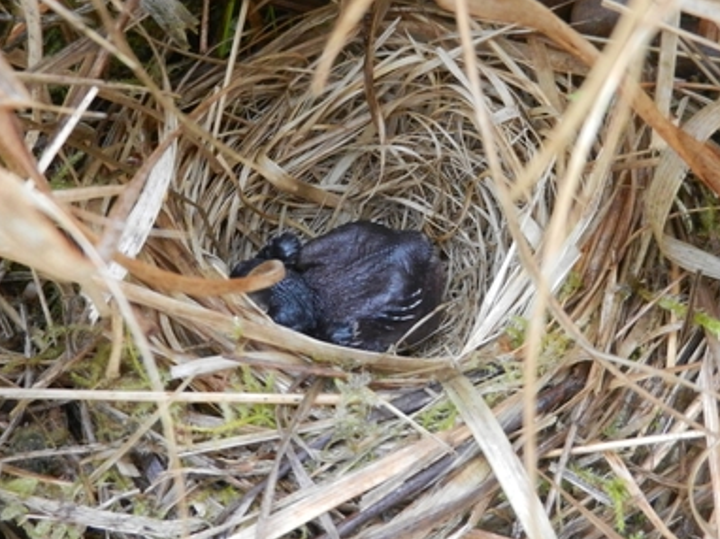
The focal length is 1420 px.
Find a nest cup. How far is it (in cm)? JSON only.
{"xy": [376, 166], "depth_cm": 28.8}
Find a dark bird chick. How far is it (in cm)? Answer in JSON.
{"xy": [355, 285], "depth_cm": 27.4}
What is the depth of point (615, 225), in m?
0.240
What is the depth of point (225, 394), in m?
0.228
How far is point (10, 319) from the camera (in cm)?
23.8
